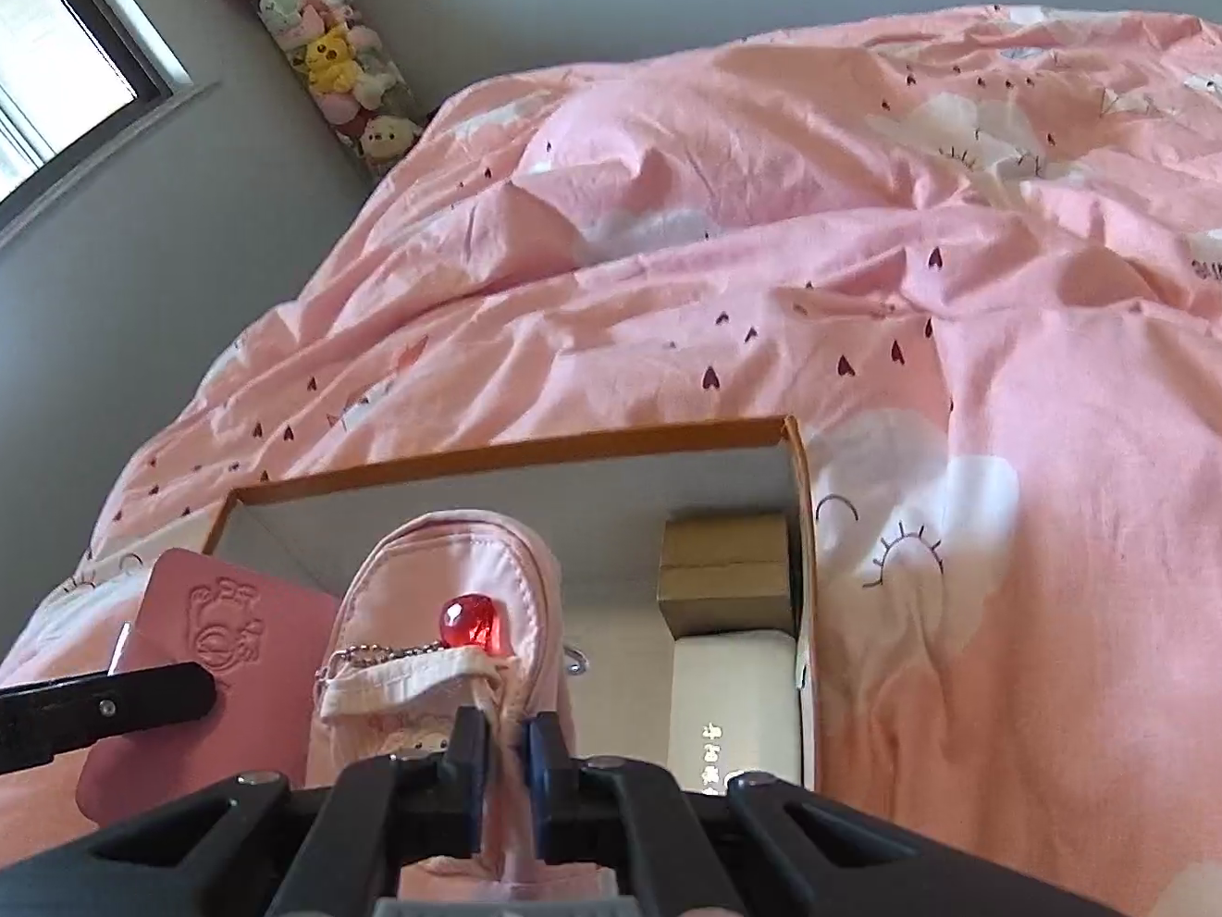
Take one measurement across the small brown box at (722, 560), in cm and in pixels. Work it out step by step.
Real size ≈ 5.1 cm
Endpoints: (719, 517), (727, 631)
Size in the image = √((727 − 719)² + (631 − 517)²) = 114 px
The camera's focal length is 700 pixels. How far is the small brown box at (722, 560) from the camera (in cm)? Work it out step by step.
Distance = focal length × real size ÷ size in the image = 700 × 5.1 ÷ 114 = 31.3 cm
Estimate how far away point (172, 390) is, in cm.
145.1
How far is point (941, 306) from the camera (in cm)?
33.9
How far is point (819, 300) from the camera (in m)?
0.374
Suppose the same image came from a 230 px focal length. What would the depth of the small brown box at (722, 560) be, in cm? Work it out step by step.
Distance = focal length × real size ÷ size in the image = 230 × 5.1 ÷ 114 = 10.3 cm
